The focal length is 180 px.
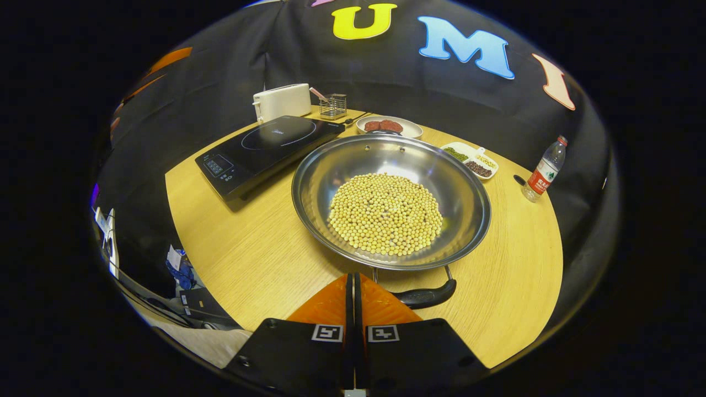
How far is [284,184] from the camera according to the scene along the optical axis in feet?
1.04

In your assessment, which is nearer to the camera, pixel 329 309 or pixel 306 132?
pixel 329 309

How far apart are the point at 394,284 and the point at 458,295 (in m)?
0.09

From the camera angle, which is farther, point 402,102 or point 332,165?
point 402,102

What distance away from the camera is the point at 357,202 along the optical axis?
0.912 feet

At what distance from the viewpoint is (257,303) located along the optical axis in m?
0.16

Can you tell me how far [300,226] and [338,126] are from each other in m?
0.31

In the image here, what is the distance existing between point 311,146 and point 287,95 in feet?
1.22

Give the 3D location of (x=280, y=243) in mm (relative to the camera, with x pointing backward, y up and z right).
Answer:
(-227, -66, -104)

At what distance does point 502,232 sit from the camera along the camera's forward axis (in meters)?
0.24

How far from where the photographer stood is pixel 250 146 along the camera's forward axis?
1.111 feet

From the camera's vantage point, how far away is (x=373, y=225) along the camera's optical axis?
249mm

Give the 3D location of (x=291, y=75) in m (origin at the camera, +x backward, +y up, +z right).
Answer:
(-0.663, 0.758, -0.335)

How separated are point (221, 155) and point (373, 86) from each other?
67.0cm

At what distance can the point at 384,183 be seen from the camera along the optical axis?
30.9 cm

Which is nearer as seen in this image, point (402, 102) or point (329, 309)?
point (329, 309)

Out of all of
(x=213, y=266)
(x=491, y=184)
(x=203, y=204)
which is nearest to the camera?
(x=213, y=266)

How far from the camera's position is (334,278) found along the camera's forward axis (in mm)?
198

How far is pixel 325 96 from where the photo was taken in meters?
0.55

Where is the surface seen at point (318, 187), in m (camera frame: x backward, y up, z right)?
(-0.265, 0.026, -0.056)

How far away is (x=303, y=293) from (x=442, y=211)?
0.24m

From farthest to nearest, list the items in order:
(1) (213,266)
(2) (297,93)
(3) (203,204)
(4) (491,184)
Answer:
(2) (297,93), (4) (491,184), (3) (203,204), (1) (213,266)
